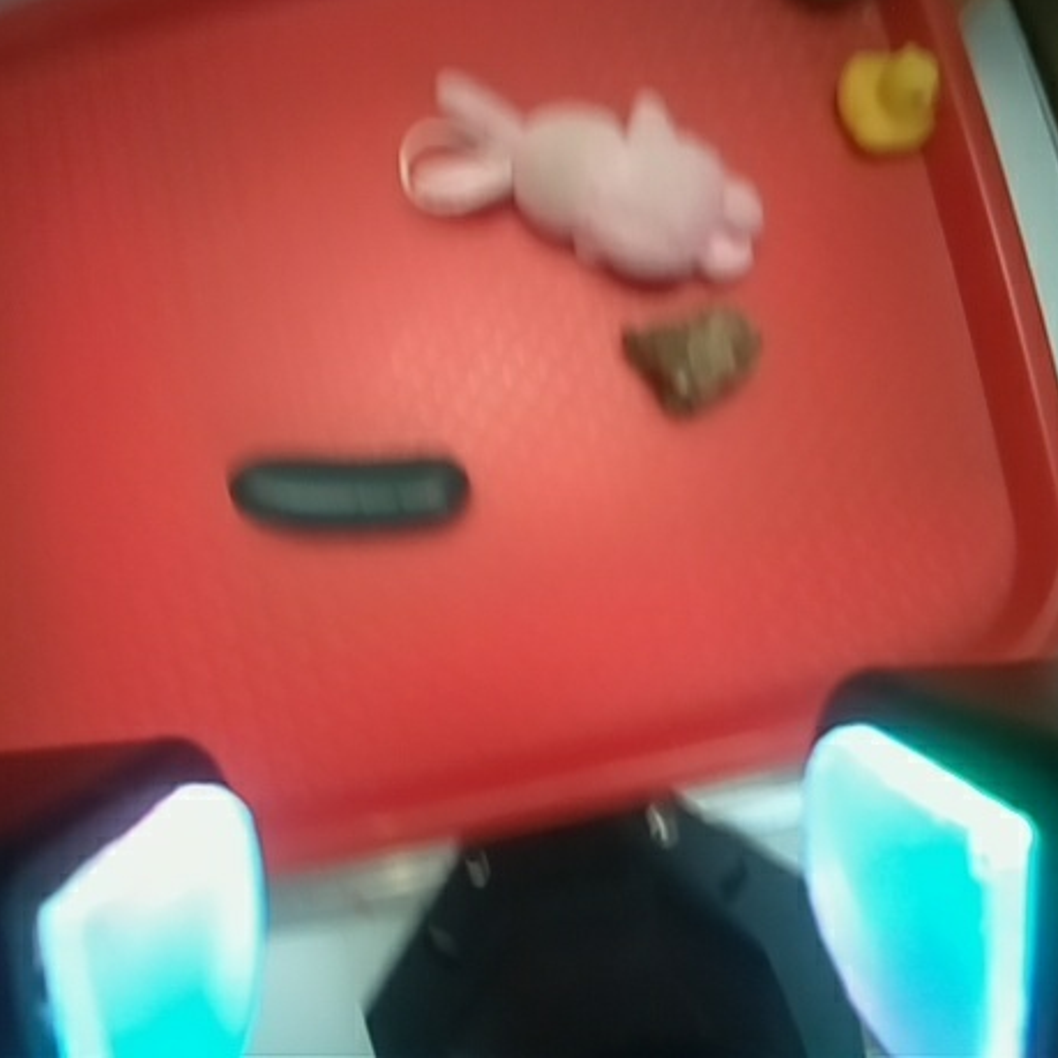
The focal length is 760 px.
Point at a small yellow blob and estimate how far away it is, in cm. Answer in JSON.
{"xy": [886, 95], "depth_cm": 24.0}
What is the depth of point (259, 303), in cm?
25.2
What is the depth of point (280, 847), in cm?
23.8
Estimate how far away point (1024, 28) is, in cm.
26.6
